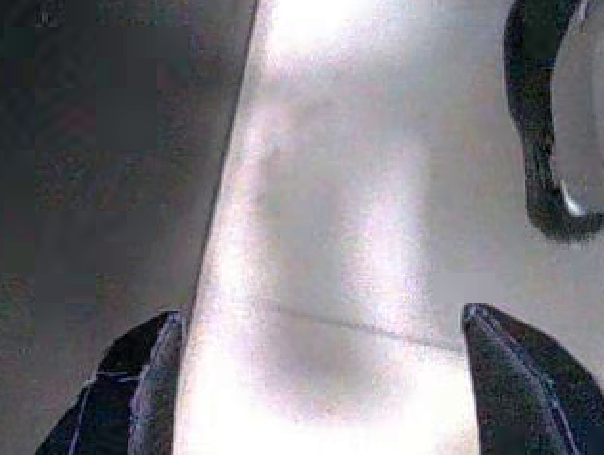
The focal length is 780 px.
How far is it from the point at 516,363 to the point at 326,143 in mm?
530

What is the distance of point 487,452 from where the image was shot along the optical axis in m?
0.110

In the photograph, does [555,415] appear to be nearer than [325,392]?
Yes

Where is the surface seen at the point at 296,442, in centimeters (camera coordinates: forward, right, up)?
(65.5, -0.5, -18.0)

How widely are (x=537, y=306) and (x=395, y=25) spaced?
0.241 m

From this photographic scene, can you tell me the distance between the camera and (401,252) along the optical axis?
0.628 m

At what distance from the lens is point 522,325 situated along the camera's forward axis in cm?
10.6

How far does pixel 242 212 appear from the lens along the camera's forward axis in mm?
633

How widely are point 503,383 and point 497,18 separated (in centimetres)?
53.6

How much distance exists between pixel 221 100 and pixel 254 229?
0.380 ft

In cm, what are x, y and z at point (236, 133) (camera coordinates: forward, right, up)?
(62.3, -5.2, 7.5)

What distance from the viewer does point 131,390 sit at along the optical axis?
8.8 cm

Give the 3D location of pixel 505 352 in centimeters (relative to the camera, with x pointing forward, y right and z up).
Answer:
(10.0, 2.5, -1.6)

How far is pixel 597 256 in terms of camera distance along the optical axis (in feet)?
2.017

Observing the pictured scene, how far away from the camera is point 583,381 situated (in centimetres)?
9.0

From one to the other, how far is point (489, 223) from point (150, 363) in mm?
549

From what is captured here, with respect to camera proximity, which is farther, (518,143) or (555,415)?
(518,143)

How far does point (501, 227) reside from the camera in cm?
61.8

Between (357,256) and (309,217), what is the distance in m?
0.049

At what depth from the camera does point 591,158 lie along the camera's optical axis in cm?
30.8

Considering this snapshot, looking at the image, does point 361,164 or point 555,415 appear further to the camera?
point 361,164
